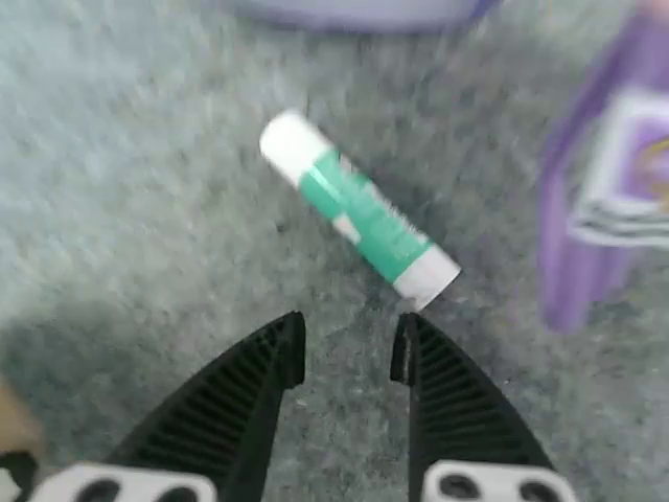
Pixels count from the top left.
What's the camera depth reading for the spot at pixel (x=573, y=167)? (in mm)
The z-distance from the camera to the spot at pixel (x=573, y=167) is 180 mm.
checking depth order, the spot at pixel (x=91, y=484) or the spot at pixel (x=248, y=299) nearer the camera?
From the camera's viewpoint, the closer of the spot at pixel (x=91, y=484) and the spot at pixel (x=248, y=299) is the spot at pixel (x=91, y=484).
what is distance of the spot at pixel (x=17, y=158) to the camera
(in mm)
The spot at pixel (x=17, y=158) lies at roughly 188 mm from the camera.
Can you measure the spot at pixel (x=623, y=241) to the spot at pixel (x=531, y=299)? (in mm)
The straight-line distance between the spot at pixel (x=623, y=241) and the spot at pixel (x=531, y=299) is 41 mm.
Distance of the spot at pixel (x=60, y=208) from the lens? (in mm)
Judging by eye, the spot at pixel (x=60, y=208) is 182 mm from the camera.
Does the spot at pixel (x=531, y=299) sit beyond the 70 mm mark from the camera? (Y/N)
Y
